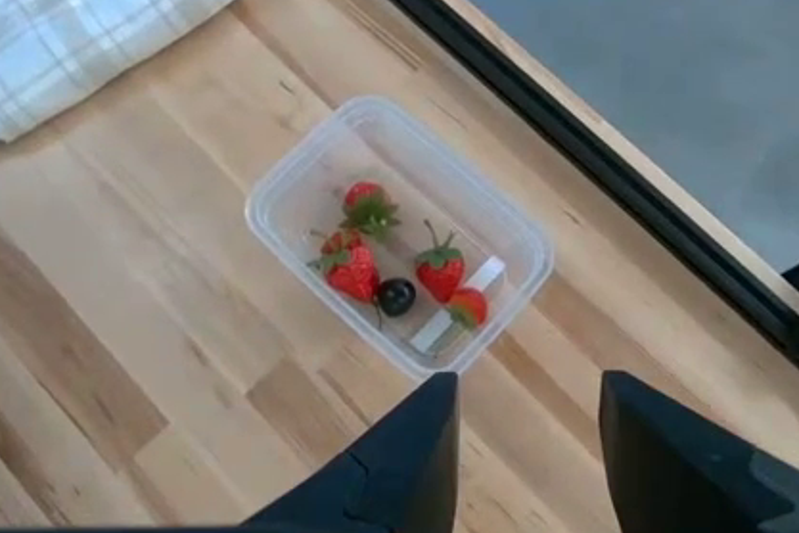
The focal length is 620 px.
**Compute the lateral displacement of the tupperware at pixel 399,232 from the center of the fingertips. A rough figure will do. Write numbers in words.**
Left by six centimetres

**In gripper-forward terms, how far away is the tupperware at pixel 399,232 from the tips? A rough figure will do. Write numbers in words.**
Thirty-three centimetres

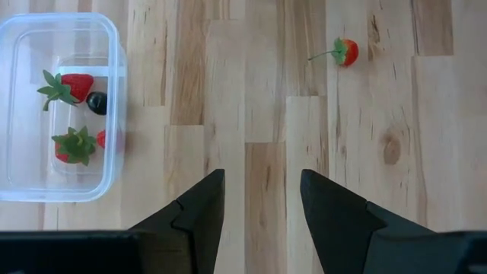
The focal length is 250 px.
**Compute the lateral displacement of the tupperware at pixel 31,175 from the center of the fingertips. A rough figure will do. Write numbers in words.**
Left by twenty-five centimetres

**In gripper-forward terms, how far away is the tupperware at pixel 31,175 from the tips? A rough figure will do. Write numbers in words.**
Fourteen centimetres

